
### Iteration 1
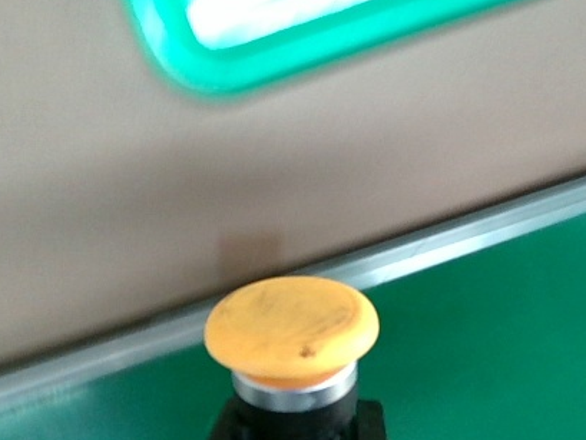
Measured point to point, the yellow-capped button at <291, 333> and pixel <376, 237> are 0.146 m apart.

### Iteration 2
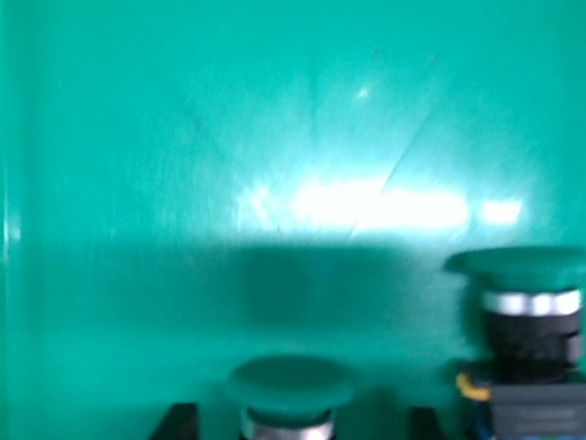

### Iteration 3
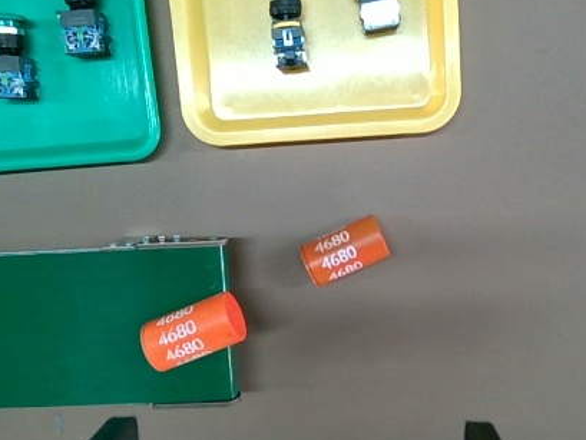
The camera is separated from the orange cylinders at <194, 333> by 0.495 m.
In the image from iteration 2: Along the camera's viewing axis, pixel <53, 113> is 0.200 m out.
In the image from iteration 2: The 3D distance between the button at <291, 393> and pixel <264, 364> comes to 0.026 m.
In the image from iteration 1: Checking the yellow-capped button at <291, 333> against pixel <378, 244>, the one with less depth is the yellow-capped button at <291, 333>.
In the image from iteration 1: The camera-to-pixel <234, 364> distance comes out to 0.125 m.
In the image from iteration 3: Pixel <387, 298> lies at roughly 0.572 m from the camera.
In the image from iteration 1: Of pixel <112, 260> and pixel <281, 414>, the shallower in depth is pixel <281, 414>.
